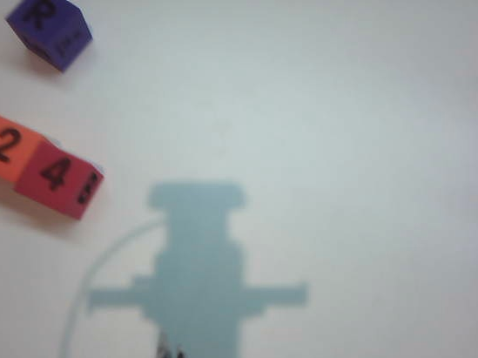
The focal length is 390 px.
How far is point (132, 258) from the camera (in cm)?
39.0
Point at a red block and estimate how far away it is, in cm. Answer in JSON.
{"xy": [60, 180], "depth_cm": 35.0}
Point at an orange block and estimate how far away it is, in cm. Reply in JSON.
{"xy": [4, 147], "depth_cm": 35.3}
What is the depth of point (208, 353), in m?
0.379
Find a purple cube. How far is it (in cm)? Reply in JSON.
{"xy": [52, 28], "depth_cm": 37.3}
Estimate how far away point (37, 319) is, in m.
0.378
